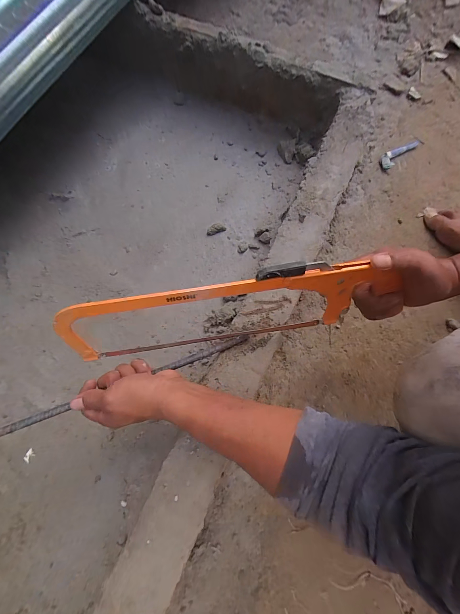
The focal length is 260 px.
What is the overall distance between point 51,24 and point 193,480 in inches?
31.31

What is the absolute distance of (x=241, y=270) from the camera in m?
0.561

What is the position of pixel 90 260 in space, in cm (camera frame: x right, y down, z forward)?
(-30.3, -10.0, 56.8)

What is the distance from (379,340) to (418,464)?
1.161ft

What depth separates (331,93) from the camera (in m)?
0.567

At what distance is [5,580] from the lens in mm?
394

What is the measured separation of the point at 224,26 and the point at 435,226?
87.8 centimetres

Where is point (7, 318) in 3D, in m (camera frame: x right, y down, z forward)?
(-0.447, 0.022, 0.527)

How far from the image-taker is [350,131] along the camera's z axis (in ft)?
1.746

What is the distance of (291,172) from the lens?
63.9 centimetres

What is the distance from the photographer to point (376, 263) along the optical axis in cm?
29.1

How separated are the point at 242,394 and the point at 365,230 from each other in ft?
1.536

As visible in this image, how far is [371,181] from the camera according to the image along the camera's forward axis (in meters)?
0.619

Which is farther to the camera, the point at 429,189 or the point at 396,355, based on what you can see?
the point at 429,189

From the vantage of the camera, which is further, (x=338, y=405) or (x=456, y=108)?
(x=456, y=108)

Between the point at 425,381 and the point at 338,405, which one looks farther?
the point at 338,405

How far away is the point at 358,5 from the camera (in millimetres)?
901

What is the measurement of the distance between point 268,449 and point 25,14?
32.52 inches

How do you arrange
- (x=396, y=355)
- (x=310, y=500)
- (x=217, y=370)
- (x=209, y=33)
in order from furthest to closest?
(x=209, y=33) → (x=396, y=355) → (x=217, y=370) → (x=310, y=500)

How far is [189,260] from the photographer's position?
572 mm

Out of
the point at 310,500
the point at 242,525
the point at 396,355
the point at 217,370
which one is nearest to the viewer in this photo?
the point at 310,500

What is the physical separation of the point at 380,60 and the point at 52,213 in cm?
105.1

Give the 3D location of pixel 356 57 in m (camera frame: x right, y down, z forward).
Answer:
(0.394, -0.773, 0.814)
